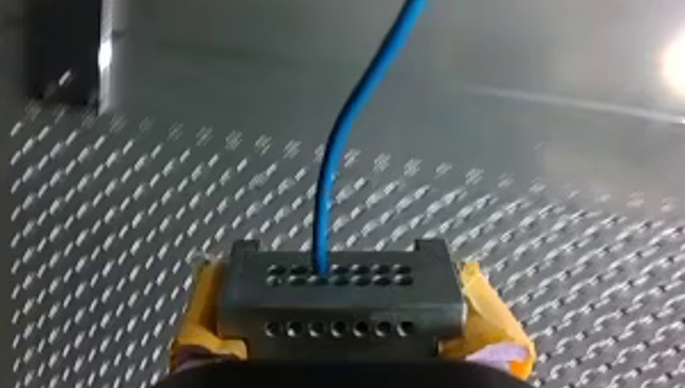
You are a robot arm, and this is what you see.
Quick one: depth of the surface at column 12, row 5? Answer in a sentence.
The depth at the surface at column 12, row 5 is 0.445 m.

Which one is farther, camera-wise: the surface at column 677, row 179 or the surface at column 236, row 302? Answer in a sentence.
Checking the surface at column 677, row 179 against the surface at column 236, row 302, the farther from the camera turns out to be the surface at column 677, row 179.

From the camera, how far is the surface at column 293, row 160? Answer in a sentence.
From where the picture was taken, the surface at column 293, row 160 is about 0.453 m away.

Camera distance of the surface at column 592, row 115? Answer in a sentence.
The surface at column 592, row 115 sits 0.423 m from the camera.

Tell me the distance from the viewpoint to the surface at column 131, row 55. Answer in a sentence.
From the look of it, the surface at column 131, row 55 is 0.446 m from the camera.

